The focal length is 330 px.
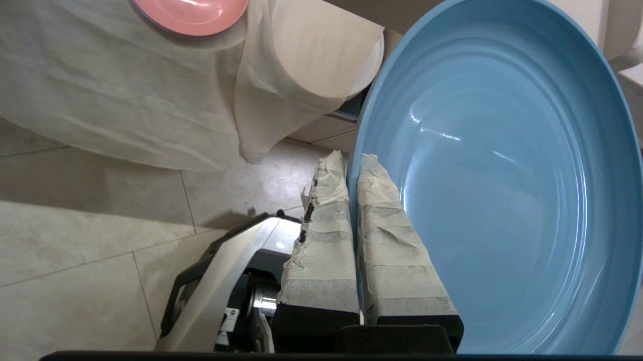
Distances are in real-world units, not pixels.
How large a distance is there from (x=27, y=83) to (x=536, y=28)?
703mm

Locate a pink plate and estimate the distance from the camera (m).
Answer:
(191, 15), 0.525 m

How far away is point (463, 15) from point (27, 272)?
44.20 inches

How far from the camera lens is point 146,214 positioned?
945 mm

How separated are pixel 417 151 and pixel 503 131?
5.3 centimetres

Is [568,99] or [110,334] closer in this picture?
[568,99]

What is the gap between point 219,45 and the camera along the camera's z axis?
1.817 ft

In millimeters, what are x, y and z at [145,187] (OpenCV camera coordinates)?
(-513, 8, 940)

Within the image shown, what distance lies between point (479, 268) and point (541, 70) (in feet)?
0.36

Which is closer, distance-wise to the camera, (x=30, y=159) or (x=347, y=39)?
(x=347, y=39)

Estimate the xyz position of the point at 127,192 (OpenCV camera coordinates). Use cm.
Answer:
(-55.4, 2.1, 92.3)

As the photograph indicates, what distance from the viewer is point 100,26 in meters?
0.50

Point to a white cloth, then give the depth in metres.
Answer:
(151, 100), 0.613 metres

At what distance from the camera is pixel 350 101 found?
0.70m

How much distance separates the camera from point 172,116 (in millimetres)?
651

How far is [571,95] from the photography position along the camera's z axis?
17.5 cm

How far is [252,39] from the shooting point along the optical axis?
57.9 centimetres

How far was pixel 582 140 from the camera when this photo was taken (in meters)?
0.18

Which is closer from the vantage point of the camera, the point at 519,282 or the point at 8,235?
the point at 519,282
